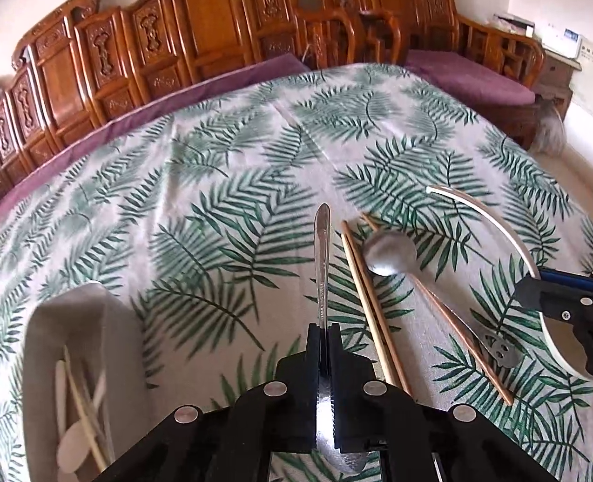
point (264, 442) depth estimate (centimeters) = 5.8
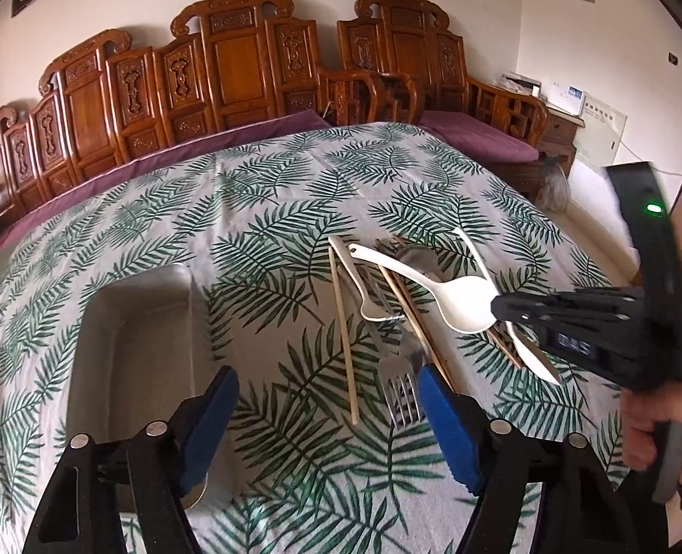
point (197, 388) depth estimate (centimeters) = 16.7
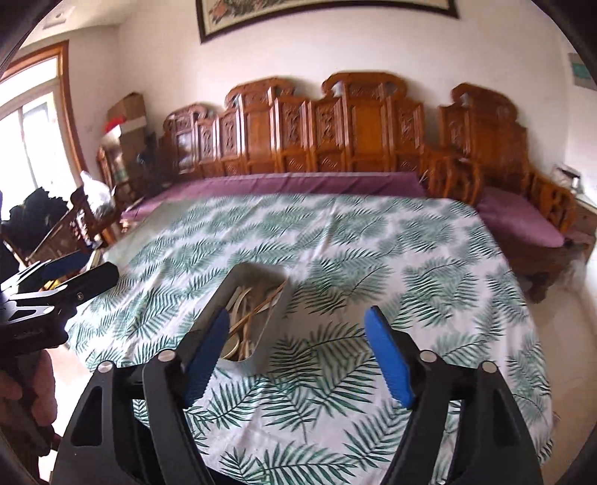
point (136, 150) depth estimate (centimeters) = 154.0
